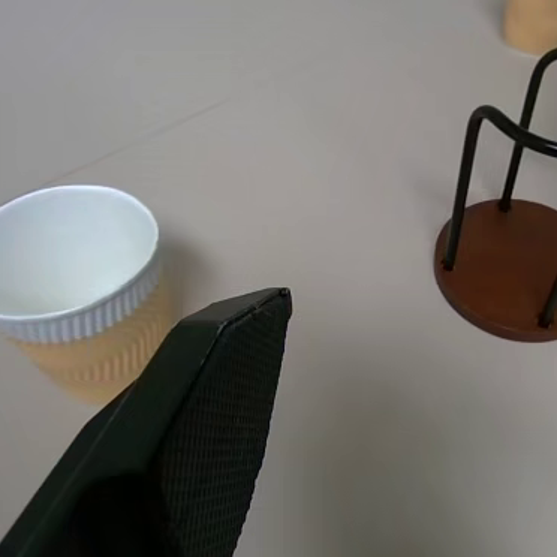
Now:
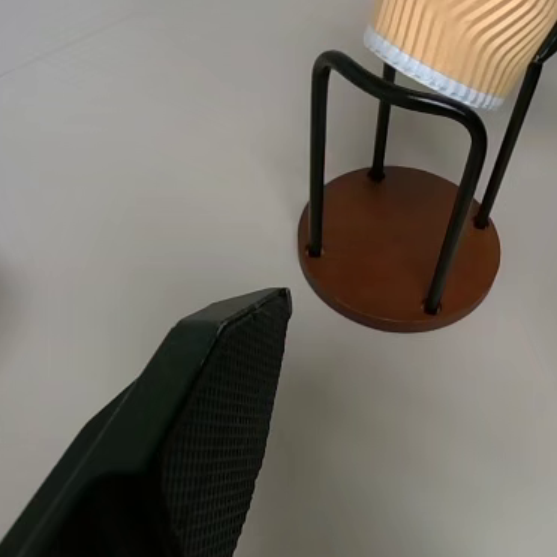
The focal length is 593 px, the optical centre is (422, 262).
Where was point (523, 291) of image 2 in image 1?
out of view
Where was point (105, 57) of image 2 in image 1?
[290, 94]
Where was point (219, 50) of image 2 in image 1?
[380, 93]
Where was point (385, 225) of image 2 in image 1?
[509, 249]
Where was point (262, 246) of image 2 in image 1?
[405, 257]
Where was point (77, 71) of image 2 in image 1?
[268, 104]
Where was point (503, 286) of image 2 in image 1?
out of view
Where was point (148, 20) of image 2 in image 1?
[325, 65]
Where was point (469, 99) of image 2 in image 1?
out of view
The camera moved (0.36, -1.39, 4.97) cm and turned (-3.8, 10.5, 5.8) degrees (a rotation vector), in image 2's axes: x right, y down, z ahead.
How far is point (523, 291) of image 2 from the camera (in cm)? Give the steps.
Same point in image 1: out of view, so can't triangulate
Estimated depth: about 30.5 cm
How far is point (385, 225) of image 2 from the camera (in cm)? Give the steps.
Same point in image 1: (509, 249)
Lens distortion: small
Without the rotation = (509, 249) rotated by (3.8, -10.5, -5.8) degrees = (396, 207)
Disparity in y = 207 - 225 = -18 px
Pixels from centre = 207 - 262 = -55 px
Depth = (focal length * move down - pixels from centre * move ahead) / disparity = (593 * (-1.39) - (-55) * 4.97) / (-18) = (-824.27 - (-273.35)) / (-18) = -550.92 / (-18) = 30.6 cm
